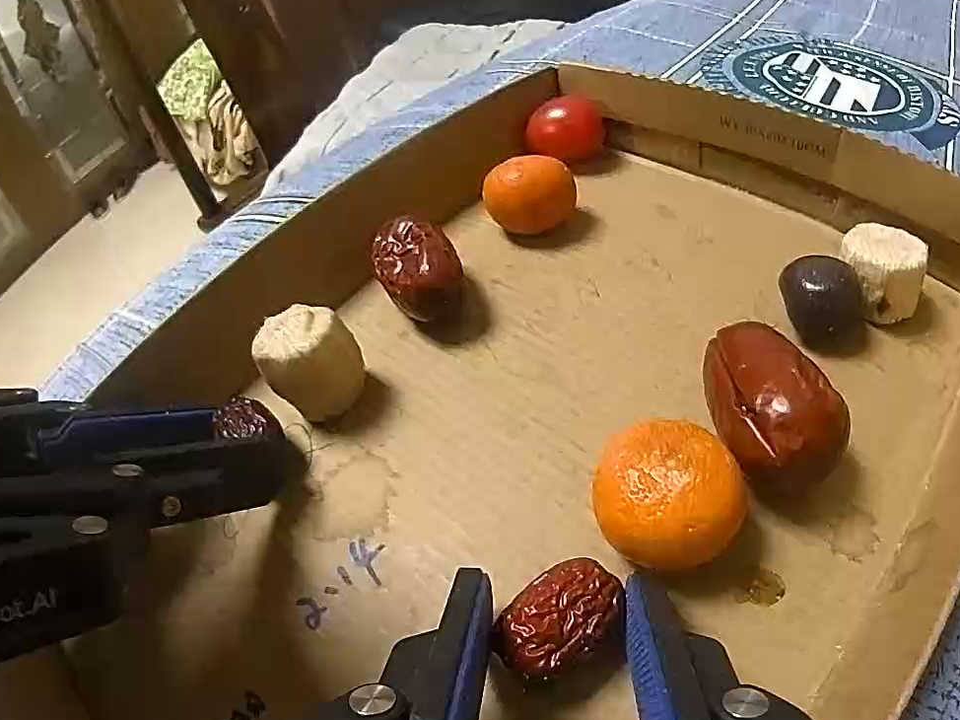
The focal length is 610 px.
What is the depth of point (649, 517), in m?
0.115
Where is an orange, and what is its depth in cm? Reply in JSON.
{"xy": [669, 494], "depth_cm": 11.5}
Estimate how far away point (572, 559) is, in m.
0.123
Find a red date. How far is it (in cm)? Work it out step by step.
Pixel: (561, 627)
Edge pixels: (511, 668), (608, 571)
Size in pixels = √((608 - 511)² + (668 - 571)²) = 137 px
Physical size ≈ 2.7 cm
Distance from the camera = focal length × physical size / size in pixels = 610 × 2.7 / 137 = 12.0 cm
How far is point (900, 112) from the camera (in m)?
0.246
